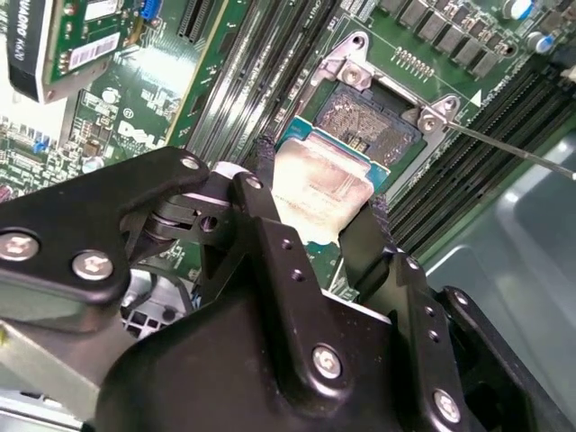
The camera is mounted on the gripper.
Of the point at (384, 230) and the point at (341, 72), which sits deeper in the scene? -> The point at (341, 72).
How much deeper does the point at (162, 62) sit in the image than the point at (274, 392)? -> Approx. 4.3 inches.
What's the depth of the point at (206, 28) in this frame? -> Approx. 6.2 inches.
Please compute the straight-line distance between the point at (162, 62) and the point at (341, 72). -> Approx. 3.4 inches.
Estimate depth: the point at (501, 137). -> Approx. 7.1 inches.
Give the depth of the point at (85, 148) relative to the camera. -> Approx. 7.6 inches.
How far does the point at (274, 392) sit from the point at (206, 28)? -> Approx. 6.0 inches.
